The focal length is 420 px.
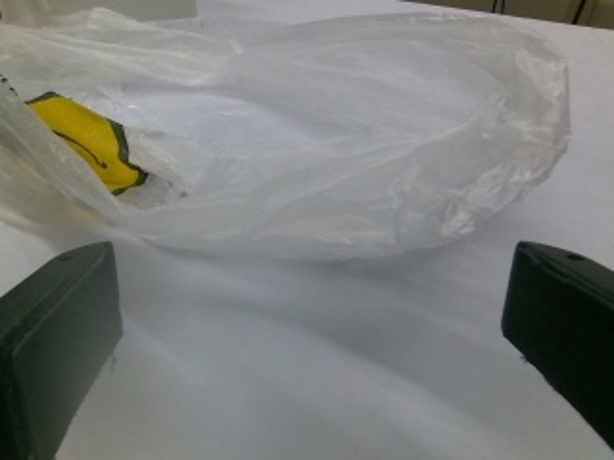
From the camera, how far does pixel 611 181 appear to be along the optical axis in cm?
22.8

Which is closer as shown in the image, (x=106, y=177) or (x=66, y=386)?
(x=66, y=386)

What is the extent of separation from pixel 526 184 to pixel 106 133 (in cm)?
19.6

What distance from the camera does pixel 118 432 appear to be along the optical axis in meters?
0.136

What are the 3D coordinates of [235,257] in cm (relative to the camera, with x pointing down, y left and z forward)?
(1.3, 3.4, 19.3)

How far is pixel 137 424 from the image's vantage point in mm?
138

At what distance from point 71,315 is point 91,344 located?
0.033 feet

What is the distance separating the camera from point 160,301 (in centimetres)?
17.6

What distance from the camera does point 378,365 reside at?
6.06 inches

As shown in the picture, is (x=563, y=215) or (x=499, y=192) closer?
(x=499, y=192)

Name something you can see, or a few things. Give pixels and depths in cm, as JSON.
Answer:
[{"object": "plastic bag", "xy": [252, 135], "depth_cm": 26.6}]

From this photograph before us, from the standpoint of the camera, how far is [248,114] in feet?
0.939

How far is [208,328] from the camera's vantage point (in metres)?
0.165

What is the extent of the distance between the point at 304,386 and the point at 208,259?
0.076 meters

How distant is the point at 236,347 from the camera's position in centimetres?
15.9

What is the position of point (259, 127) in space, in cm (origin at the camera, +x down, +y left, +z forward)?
(-6.7, 3.1, 27.2)

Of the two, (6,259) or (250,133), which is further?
(250,133)

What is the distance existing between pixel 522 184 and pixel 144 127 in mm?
240
